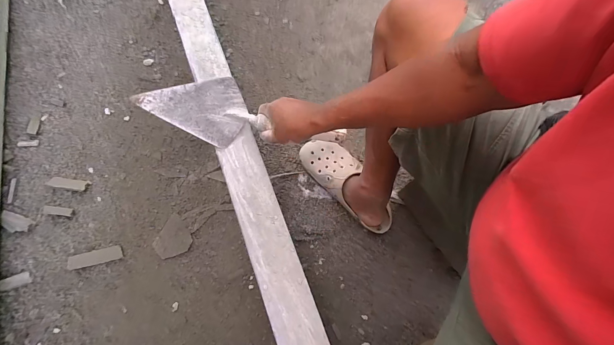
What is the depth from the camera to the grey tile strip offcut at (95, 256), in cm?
65.8
